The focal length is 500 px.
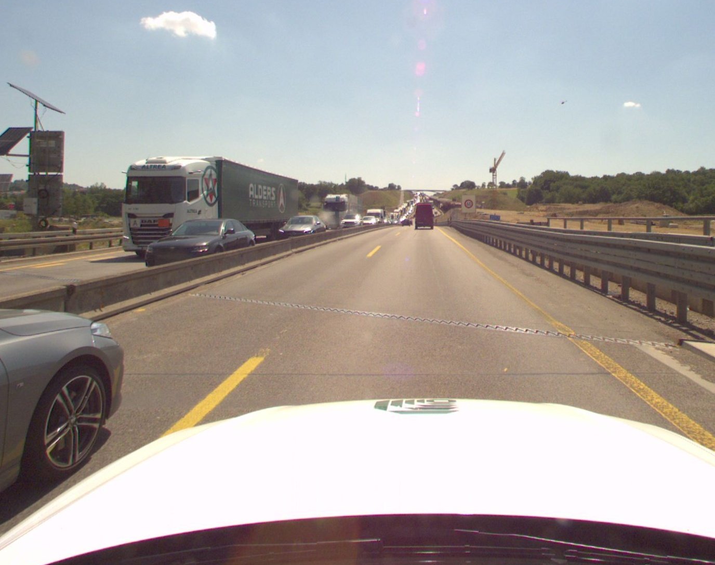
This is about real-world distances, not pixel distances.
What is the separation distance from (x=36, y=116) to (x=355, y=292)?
17.6m

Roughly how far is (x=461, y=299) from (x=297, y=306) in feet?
9.26

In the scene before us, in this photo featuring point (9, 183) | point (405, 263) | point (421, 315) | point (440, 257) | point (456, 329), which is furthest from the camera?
point (9, 183)

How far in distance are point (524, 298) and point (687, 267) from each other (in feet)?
9.80

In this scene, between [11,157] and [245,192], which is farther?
[245,192]

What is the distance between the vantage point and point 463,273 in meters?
12.6

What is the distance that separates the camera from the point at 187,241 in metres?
13.7

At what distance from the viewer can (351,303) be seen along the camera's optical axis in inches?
349

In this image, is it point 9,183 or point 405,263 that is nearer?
point 405,263

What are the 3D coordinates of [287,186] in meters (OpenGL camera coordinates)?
(-4.35, 6.00, -31.97)

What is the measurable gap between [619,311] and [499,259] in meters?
8.85

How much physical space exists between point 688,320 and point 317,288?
666cm

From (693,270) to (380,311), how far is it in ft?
14.5

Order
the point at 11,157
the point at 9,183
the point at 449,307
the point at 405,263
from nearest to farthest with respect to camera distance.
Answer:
the point at 449,307
the point at 405,263
the point at 11,157
the point at 9,183

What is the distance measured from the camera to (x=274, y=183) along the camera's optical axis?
29060mm

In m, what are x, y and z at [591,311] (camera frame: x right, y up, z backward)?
(3.61, -0.44, -7.60)

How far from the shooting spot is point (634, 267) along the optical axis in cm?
796

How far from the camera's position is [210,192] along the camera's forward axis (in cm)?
2066

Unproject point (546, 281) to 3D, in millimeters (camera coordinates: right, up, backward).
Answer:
(4243, 10, -11019)

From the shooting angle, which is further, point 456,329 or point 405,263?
point 405,263

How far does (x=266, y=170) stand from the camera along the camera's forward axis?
90.1 feet

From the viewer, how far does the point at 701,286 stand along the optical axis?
5.93 m

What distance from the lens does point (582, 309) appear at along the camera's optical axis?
7.72 meters
